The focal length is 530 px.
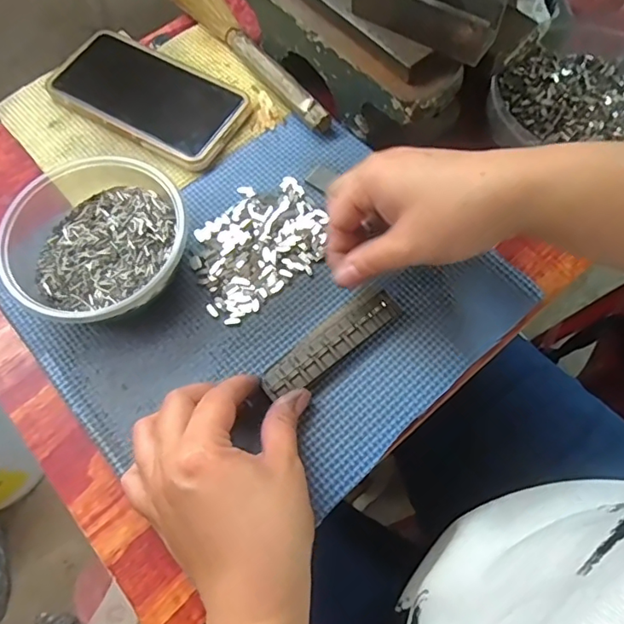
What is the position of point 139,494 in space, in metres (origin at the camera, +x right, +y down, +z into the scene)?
(-0.093, 0.098, 0.286)

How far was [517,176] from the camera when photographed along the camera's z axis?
0.251 meters

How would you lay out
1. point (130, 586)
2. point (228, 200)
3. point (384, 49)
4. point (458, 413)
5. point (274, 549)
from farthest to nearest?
point (458, 413)
point (228, 200)
point (384, 49)
point (130, 586)
point (274, 549)

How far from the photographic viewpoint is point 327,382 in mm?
330

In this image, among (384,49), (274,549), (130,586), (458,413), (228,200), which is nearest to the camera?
(274,549)

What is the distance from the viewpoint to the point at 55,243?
35.3 centimetres

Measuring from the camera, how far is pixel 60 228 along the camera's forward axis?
0.358 meters

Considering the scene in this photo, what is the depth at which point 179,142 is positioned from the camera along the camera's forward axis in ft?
1.298

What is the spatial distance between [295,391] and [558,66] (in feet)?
1.046

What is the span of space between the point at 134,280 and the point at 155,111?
0.508 ft

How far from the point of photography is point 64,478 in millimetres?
321

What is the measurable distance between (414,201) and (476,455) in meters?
0.291

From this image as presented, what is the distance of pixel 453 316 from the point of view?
0.344 meters

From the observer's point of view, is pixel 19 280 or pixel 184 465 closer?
pixel 184 465

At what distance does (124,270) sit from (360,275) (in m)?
0.150

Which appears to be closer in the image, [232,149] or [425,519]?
[232,149]

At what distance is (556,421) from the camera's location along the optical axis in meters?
0.438

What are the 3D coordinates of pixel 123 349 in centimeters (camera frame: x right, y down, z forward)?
(-12.2, 2.4, 34.4)

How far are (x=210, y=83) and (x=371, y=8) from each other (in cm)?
14.4

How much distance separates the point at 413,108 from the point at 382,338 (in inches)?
5.79

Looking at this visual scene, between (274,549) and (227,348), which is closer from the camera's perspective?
(274,549)

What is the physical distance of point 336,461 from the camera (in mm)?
312

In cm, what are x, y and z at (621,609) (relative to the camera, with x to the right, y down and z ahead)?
(11.2, 10.7, 19.1)
